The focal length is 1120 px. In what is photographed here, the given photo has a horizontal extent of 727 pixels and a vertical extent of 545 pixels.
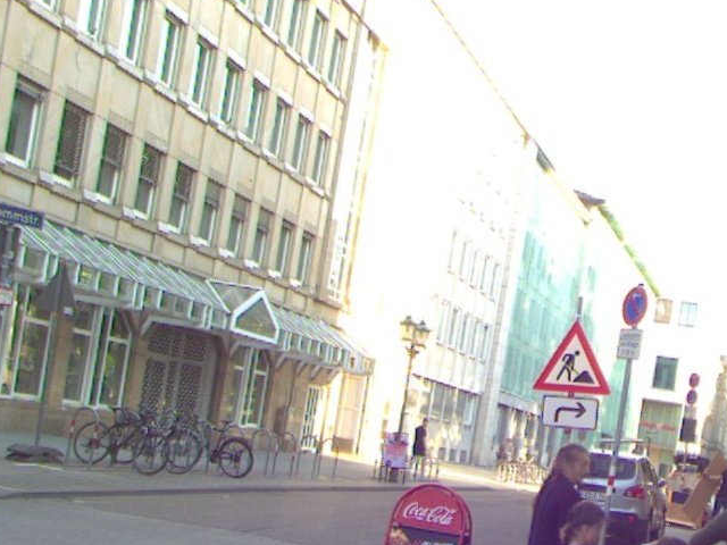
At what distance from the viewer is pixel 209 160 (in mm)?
29863

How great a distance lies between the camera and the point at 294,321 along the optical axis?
1322 inches

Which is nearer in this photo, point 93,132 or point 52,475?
point 52,475

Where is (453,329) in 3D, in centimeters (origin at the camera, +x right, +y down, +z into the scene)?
(413, 246, 5056)

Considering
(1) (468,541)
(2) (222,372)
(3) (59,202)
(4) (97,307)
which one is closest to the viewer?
(1) (468,541)

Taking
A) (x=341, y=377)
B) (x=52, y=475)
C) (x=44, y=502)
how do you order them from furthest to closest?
1. (x=341, y=377)
2. (x=52, y=475)
3. (x=44, y=502)

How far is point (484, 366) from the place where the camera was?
5529 centimetres

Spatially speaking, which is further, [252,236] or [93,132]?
[252,236]

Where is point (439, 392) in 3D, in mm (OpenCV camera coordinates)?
(3425, 5099, 49681)

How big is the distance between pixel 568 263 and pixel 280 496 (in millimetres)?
52855

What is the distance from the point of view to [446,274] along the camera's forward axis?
158 ft

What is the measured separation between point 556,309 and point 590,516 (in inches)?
2515

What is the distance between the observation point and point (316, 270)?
119 feet

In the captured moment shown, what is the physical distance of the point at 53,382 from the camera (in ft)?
81.4

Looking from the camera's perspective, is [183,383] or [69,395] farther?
[183,383]

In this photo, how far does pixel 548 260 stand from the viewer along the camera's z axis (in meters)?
65.1

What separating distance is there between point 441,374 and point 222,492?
30906mm

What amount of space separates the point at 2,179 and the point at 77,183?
233 cm

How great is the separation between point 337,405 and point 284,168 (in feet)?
38.5

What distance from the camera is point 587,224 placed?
73698 mm

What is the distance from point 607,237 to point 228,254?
51.8 meters

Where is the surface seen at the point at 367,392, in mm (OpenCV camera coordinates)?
(225, 4335, 42358)

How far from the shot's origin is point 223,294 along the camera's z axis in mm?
29116
